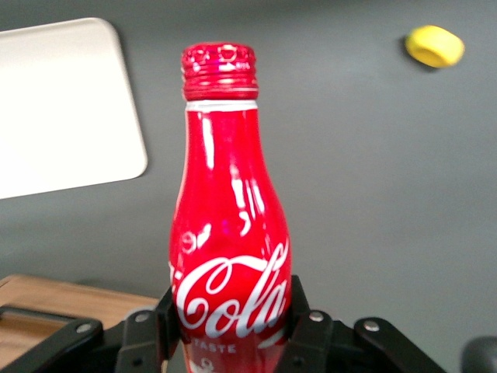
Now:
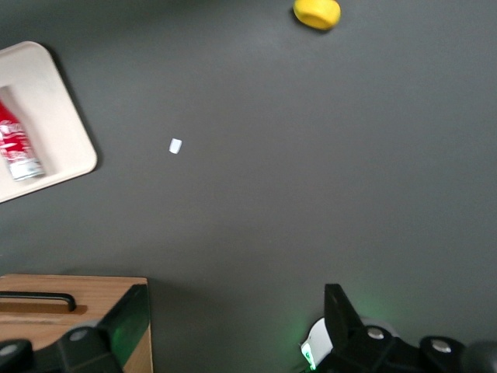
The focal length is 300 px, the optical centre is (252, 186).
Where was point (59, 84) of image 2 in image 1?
[119, 71]
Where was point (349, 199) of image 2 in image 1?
[413, 252]
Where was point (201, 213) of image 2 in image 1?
hidden
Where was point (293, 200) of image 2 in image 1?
[354, 244]
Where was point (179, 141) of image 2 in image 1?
hidden
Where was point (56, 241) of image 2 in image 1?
[78, 246]
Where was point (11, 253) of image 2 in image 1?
[22, 252]
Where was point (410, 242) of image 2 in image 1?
[464, 306]
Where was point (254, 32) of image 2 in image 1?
[355, 55]
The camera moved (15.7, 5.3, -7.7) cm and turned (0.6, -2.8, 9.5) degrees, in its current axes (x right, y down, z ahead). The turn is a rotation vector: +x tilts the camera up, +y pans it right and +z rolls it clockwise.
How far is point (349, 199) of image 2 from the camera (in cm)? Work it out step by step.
Same point in image 1: (413, 252)
Lens distortion: small
Corrected for the turn = (413, 252) rotated by (-0.6, 2.8, -9.5) degrees = (442, 228)
Disparity in x = 442 - 349 = 93 px
Pixels from centre = 442 - 252 = 190 px
Depth = (focal length · move right - pixels from centre · move ahead) / disparity = (300 · 15.7 - 190 · (-7.7)) / 93 = (4710 - (-1463)) / 93 = 6173 / 93 = 66.4 cm
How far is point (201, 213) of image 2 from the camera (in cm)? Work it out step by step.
Same point in image 1: hidden, so can't triangulate
Depth by eye ≈ 66.4 cm
